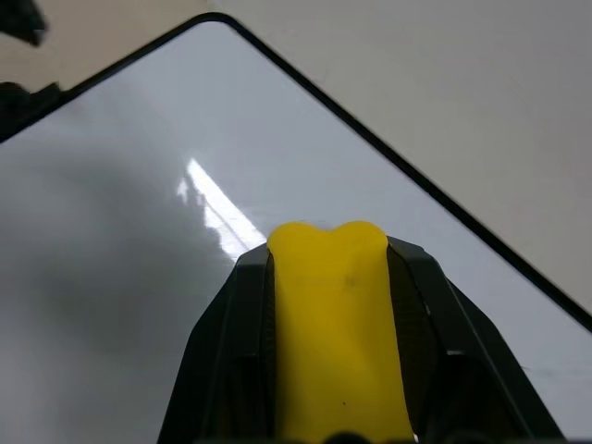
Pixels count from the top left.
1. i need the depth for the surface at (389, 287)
Looks like 3.6 inches.
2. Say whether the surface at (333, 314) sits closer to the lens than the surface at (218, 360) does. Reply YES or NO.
NO
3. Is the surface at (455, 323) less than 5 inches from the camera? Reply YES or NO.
YES
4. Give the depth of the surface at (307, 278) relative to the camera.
Around 3.7 inches.
